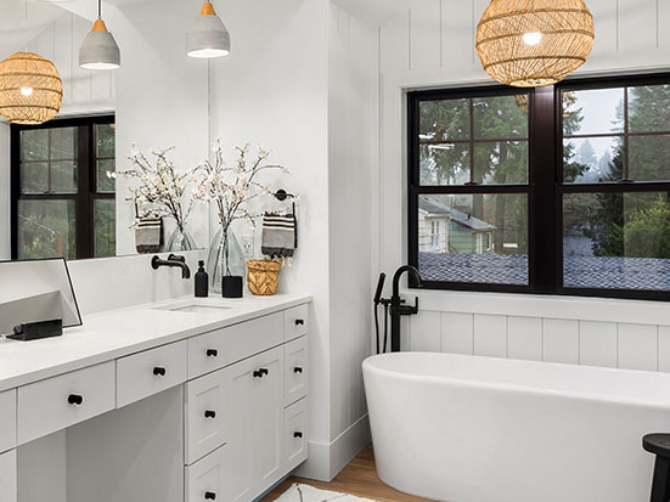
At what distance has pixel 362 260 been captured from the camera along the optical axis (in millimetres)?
4293

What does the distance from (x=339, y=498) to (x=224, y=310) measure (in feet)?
3.37

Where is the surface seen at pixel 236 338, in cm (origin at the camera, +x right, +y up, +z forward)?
(-40, -35, 301)

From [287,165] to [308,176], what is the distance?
13 centimetres

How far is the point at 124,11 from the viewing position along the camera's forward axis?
3.35 m

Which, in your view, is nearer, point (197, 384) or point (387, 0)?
point (197, 384)

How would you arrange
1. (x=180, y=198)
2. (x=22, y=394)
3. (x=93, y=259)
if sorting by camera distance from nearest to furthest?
(x=22, y=394)
(x=93, y=259)
(x=180, y=198)

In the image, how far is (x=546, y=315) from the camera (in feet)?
13.9

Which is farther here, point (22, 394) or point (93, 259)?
point (93, 259)

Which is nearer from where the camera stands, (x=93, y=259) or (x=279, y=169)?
(x=93, y=259)

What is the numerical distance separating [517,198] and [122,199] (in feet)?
7.24

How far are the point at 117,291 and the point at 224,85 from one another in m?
1.31

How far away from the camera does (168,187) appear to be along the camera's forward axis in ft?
11.7

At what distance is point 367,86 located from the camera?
4.32 metres

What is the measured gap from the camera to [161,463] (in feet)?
8.60

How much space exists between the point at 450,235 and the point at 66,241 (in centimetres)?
235

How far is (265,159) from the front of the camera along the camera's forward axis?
384 cm

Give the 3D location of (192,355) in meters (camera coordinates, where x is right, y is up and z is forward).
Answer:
(-0.52, -0.38, 2.68)

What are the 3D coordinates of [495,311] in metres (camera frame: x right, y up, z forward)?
(0.85, -0.33, 4.32)

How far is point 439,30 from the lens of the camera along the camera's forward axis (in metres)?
4.30

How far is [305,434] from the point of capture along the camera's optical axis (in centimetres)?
375

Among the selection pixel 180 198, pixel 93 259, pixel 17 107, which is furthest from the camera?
pixel 180 198

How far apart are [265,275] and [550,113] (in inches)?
70.0
